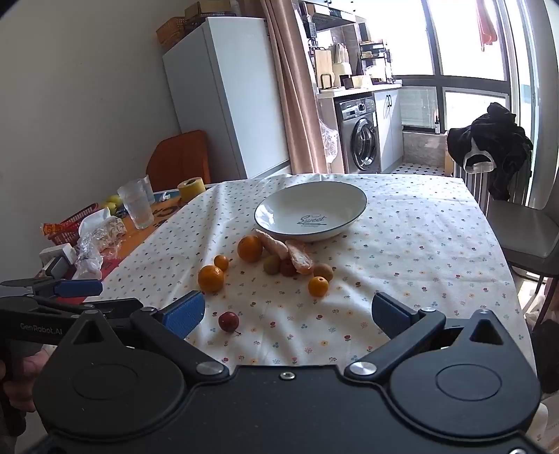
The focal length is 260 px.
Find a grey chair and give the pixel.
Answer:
[524,238]

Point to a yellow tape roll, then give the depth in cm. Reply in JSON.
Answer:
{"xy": [191, 188], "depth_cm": 73.0}

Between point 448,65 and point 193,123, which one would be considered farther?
point 448,65

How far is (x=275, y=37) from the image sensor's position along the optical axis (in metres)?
1.134

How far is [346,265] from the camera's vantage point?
370 mm

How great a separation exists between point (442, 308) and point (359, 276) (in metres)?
0.123

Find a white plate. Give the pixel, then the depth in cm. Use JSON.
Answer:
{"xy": [280, 210], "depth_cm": 52.8}

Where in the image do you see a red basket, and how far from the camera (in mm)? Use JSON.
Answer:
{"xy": [70, 227], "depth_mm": 631}

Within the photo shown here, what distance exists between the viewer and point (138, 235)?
0.613 meters

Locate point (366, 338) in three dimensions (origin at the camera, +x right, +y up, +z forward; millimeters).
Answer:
(87, -116, 258)

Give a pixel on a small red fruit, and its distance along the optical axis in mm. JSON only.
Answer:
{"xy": [228, 321], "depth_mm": 295}

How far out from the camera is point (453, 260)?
1.062ft

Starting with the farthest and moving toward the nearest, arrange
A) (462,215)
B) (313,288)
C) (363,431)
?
1. (462,215)
2. (313,288)
3. (363,431)

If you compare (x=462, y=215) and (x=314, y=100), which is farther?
(x=314, y=100)

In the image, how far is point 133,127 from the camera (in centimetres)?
123.9

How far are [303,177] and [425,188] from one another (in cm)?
32.2

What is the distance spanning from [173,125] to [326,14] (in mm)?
1461

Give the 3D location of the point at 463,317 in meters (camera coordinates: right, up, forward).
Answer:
(0.206, -0.100, 0.240)

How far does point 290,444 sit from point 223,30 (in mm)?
1378

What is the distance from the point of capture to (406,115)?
254.4 cm

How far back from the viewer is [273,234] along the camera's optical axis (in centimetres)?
41.9

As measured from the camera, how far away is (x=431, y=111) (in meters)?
2.342
